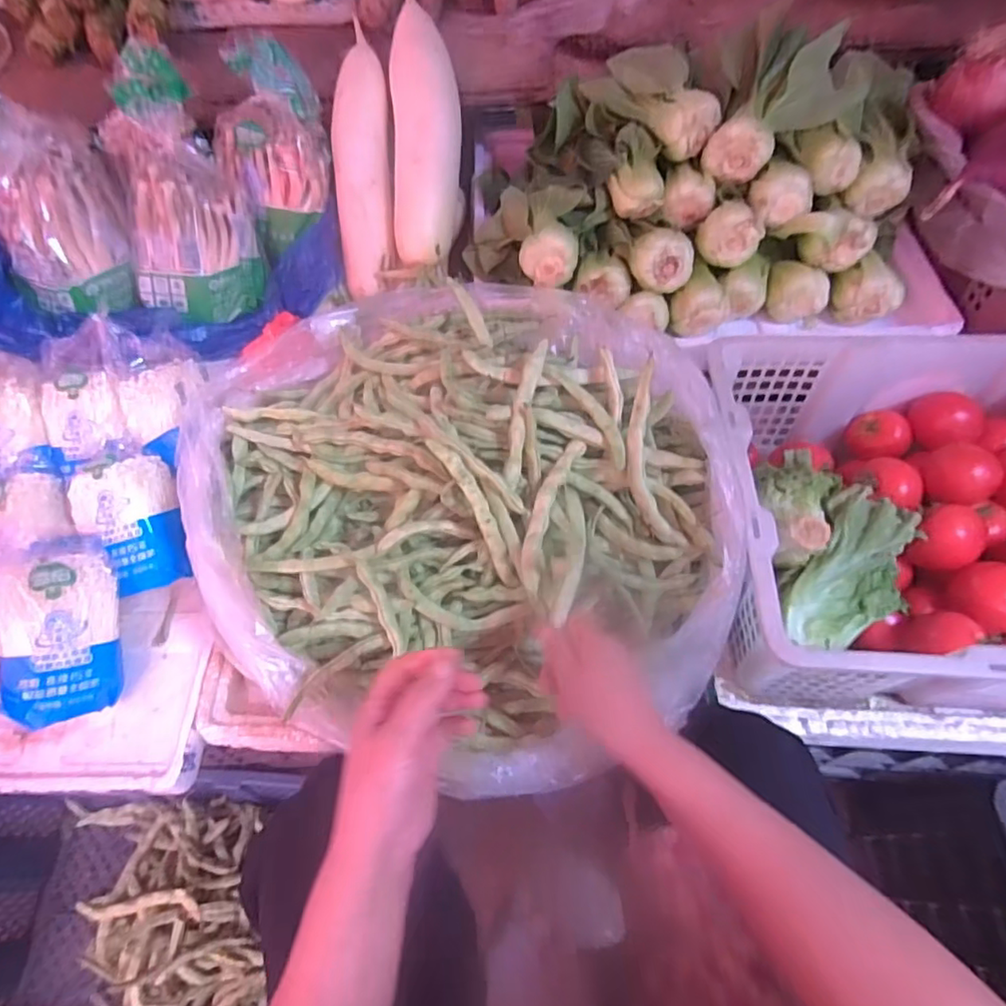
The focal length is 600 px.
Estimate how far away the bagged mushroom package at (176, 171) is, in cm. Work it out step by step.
Edges: (141, 39), (211, 324)
Physical size ≈ 35.3 cm
Size in pixels = √((211 − 141)² + (324 − 39)²) = 293 px
Distance from the camera = focal length × physical size / size in pixels = 600 × 35.3 / 293 = 72.3 cm
